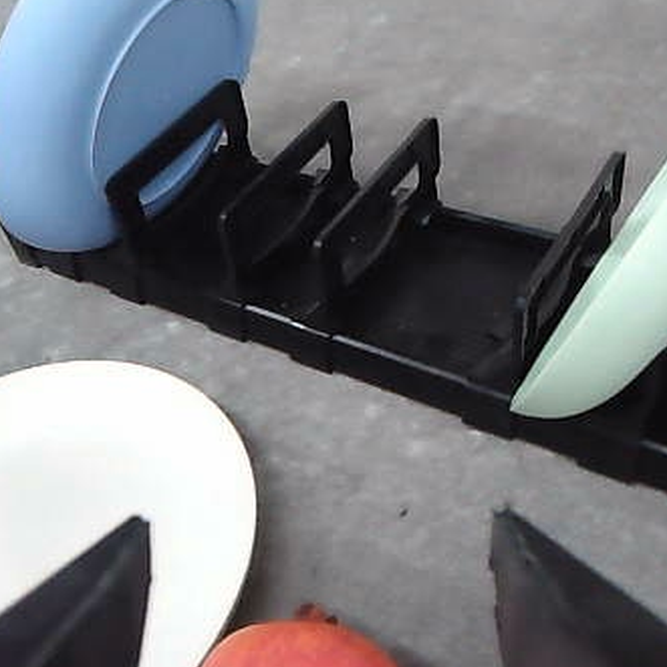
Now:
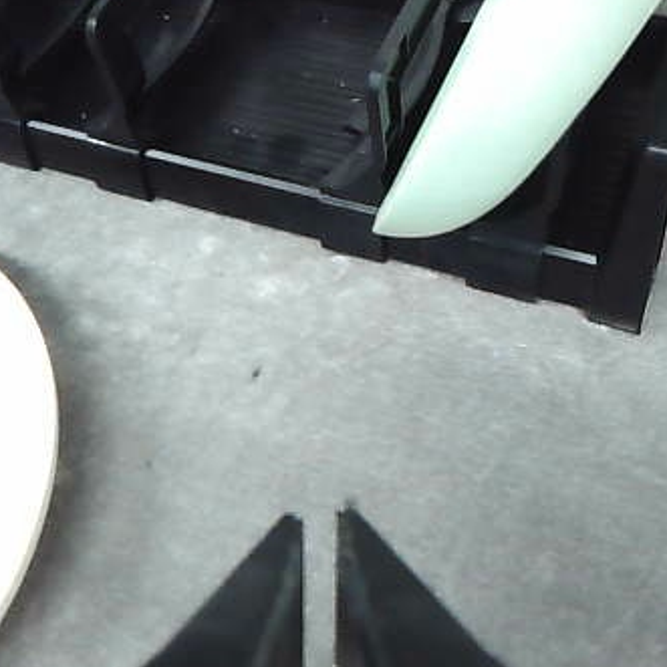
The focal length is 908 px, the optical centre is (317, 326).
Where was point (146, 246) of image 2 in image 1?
[323, 407]
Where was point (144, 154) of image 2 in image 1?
[331, 337]
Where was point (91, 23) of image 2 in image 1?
[317, 243]
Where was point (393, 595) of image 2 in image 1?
on the gripper
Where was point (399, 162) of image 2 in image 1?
[532, 361]
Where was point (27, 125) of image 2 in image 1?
[245, 308]
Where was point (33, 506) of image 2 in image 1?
[230, 587]
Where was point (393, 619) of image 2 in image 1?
on the gripper
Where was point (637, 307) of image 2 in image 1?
out of view
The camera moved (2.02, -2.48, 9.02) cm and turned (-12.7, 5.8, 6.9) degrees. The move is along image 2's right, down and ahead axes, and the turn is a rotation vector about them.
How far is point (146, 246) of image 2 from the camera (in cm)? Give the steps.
Same point in image 1: (323, 407)
Lens distortion: small
Corrected for the turn = (323, 407) rotated by (12.7, -5.8, -6.9) degrees = (228, 209)
Shift in x = 228 - 146 = 82 px
Pixels from centre = 228 - 317 = -89 px
Depth = (focal length * move right - pixels from centre * move ahead) / shift = (908 * 2.02 - (-89) * 9.02) / 82 = (1834.16 - (-802.78)) / 82 = 2636.94 / 82 = 32.2 cm
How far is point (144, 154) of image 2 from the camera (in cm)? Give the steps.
Same point in image 1: (331, 337)
Lens distortion: small
Corrected for the turn = (331, 337) rotated by (12.7, -5.8, -6.9) degrees = (227, 137)
Shift in x = 227 - 144 = 83 px
Pixels from centre = 227 - 317 = -90 px
Depth = (focal length * move right - pixels from centre * move ahead) / shift = (908 * 2.02 - (-90) * 9.02) / 83 = (1834.16 - (-811.8)) / 83 = 2645.96 / 83 = 31.9 cm
